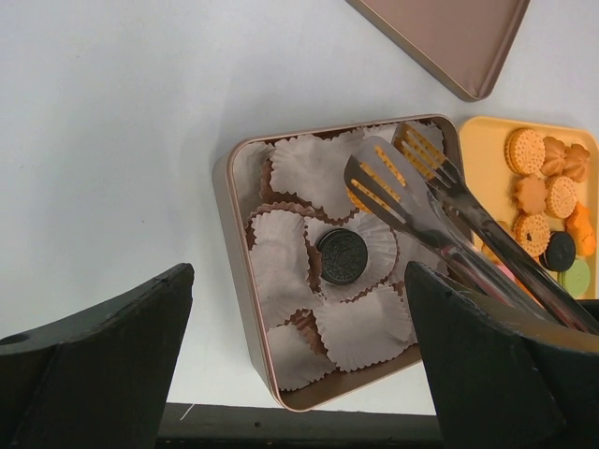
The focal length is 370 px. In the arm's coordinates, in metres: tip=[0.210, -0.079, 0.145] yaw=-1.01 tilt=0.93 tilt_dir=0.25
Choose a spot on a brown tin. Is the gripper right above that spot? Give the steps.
Brown tin: at (460, 39)
Spot straight below the gripper: (249, 254)
Error right in the picture ≈ 0.220 m
Error up in the picture ≈ 0.195 m
Picture right, in the arm's axes = (cos(yaw), sin(yaw)) = (cos(-1.01), sin(-1.01)) = (0.532, -0.847)
Picture up, in the arm's axes = (-sin(yaw), cos(yaw)) = (0.847, 0.532)
Move = error right * picture right + error up * picture up = 0.220 * (0.532, -0.847) + 0.195 * (0.847, 0.532) = (0.282, -0.083) m
New position = tip + move = (0.210, -0.079) + (0.282, -0.083) = (0.492, -0.162) m
Length of the move = sqrt(0.282^2 + (-0.083)^2) = 0.294 m
Lined up (within 0.02 m)? 0.294 >= 0.02, so no
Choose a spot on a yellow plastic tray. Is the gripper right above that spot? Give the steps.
Yellow plastic tray: at (483, 135)
Spot straight below the gripper: (249, 254)
Error right in the picture ≈ 0.251 m
Error up in the picture ≈ 0.107 m
Picture right, in the arm's axes = (cos(yaw), sin(yaw)) = (cos(-1.01), sin(-1.01)) = (0.532, -0.847)
Picture up, in the arm's axes = (-sin(yaw), cos(yaw)) = (0.847, 0.532)
Move = error right * picture right + error up * picture up = 0.251 * (0.532, -0.847) + 0.107 * (0.847, 0.532) = (0.224, -0.156) m
New position = tip + move = (0.210, -0.079) + (0.224, -0.156) = (0.434, -0.235) m
Length of the move = sqrt(0.224^2 + (-0.156)^2) = 0.273 m
Lined up (within 0.02 m)? 0.273 >= 0.02, so no
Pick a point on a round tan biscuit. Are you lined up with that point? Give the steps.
Round tan biscuit: at (560, 201)
Spot straight below the gripper: (249, 254)
Error right in the picture ≈ 0.356 m
Error up in the picture ≈ 0.041 m
Picture right, in the arm's axes = (cos(yaw), sin(yaw)) = (cos(-1.01), sin(-1.01)) = (0.532, -0.847)
Picture up, in the arm's axes = (-sin(yaw), cos(yaw)) = (0.847, 0.532)
Move = error right * picture right + error up * picture up = 0.356 * (0.532, -0.847) + 0.041 * (0.847, 0.532) = (0.224, -0.280) m
New position = tip + move = (0.210, -0.079) + (0.224, -0.280) = (0.434, -0.359) m
Length of the move = sqrt(0.224^2 + (-0.280)^2) = 0.359 m
Lined up (within 0.02 m)? 0.359 >= 0.02, so no
